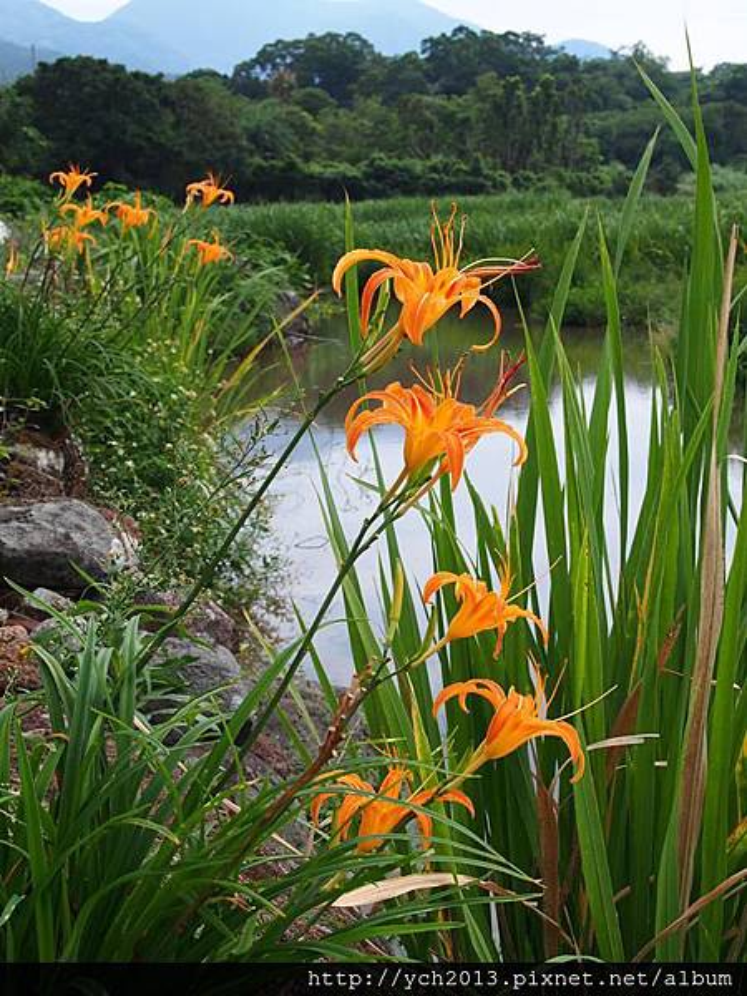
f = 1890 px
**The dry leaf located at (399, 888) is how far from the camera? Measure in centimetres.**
121.9

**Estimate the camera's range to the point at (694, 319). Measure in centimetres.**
139.8

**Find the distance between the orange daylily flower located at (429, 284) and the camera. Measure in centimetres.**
115.5

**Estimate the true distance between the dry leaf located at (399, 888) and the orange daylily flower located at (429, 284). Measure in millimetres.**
388

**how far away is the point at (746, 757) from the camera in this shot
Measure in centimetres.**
134.1

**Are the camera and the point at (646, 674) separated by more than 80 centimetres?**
yes

